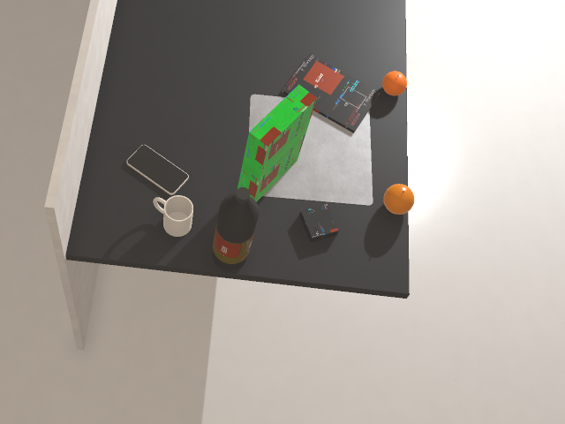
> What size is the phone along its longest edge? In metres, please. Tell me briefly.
The true length of the phone, not its pixel size, is 0.15 m.
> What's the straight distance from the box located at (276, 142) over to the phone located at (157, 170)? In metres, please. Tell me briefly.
From the box located at (276, 142) to the phone located at (157, 170) it is 0.37 m.
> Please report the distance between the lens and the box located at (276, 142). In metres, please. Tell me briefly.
The camera is separated from the box located at (276, 142) by 1.87 m.
